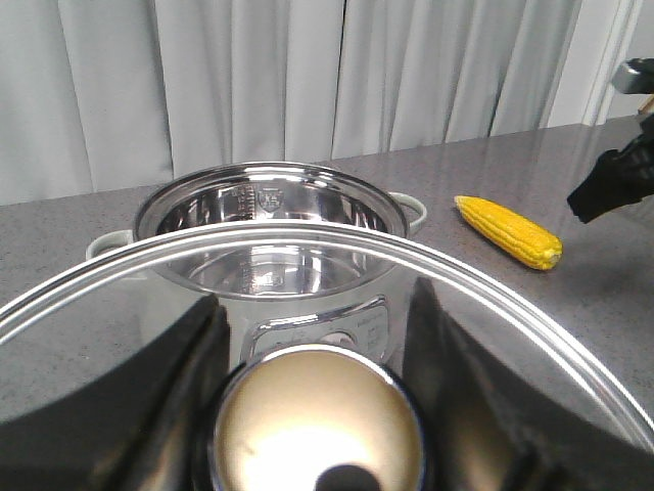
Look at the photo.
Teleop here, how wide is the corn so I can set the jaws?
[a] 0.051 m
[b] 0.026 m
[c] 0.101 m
[a] 0.051 m

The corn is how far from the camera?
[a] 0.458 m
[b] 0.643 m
[b] 0.643 m

